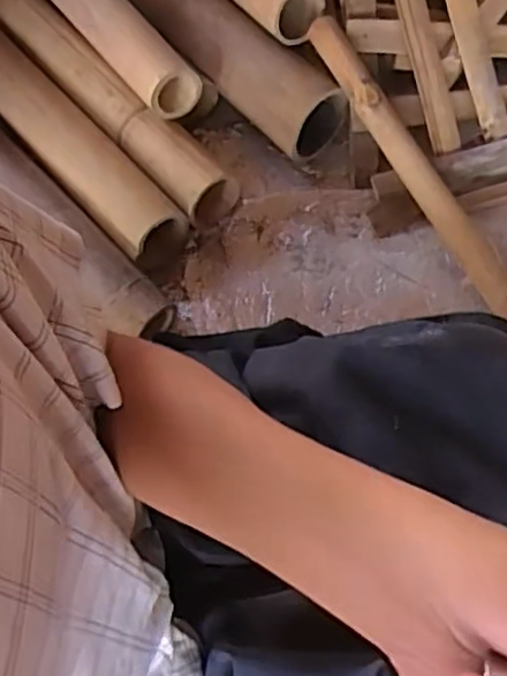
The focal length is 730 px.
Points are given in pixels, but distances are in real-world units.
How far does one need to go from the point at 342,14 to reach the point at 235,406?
69.1cm

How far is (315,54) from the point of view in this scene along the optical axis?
869 mm

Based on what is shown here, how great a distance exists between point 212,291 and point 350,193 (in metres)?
0.214

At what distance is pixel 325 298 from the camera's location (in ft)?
2.790

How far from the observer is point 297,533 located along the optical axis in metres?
0.316

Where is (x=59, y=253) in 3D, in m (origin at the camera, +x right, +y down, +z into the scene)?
(-0.114, -0.050, 0.429)

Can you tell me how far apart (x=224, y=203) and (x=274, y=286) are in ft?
0.389

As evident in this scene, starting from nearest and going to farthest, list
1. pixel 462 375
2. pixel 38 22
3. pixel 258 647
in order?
pixel 258 647, pixel 462 375, pixel 38 22

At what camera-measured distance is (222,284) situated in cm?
86.4

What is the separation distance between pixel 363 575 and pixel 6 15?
0.919 m

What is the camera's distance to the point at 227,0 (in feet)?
2.908

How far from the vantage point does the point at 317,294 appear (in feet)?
2.807

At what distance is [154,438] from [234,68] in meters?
0.650

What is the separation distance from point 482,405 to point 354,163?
399 mm

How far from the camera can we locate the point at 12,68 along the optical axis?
0.912 metres

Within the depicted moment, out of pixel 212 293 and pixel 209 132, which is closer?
pixel 212 293

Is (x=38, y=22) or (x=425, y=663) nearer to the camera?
(x=425, y=663)

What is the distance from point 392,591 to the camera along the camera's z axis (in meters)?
0.273

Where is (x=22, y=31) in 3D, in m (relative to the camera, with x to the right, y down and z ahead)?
(-0.303, -0.402, 0.942)

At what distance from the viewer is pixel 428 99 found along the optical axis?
0.855 m

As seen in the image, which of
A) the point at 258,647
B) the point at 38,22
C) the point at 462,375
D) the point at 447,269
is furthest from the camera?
the point at 38,22

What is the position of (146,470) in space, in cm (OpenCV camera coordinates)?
(-5.7, 7.0, 39.8)
